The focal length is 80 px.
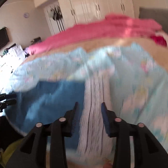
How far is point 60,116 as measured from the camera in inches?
7.56

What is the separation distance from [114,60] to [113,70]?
0.079 metres

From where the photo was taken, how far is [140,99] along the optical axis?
167 mm

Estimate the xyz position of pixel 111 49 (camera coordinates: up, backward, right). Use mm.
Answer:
(202, -409, 154)

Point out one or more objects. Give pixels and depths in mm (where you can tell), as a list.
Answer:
- denim [49, 100]: 239 mm
- pale lace band [95, 103]

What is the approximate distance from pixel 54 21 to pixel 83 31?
3.049 metres

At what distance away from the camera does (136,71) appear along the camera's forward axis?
0.819ft

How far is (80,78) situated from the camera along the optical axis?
302 mm

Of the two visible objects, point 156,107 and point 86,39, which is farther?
point 86,39

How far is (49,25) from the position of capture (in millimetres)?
2569

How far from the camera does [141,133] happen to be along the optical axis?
47 millimetres

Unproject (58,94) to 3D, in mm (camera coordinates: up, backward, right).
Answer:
(-34, -255, -86)

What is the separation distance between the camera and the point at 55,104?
0.733 ft

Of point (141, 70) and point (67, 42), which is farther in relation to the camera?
point (67, 42)

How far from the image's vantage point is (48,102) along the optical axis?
9.25 inches

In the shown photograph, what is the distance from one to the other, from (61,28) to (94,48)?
3.264m

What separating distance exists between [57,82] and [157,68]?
1.377 ft

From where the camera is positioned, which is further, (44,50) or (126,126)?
(44,50)
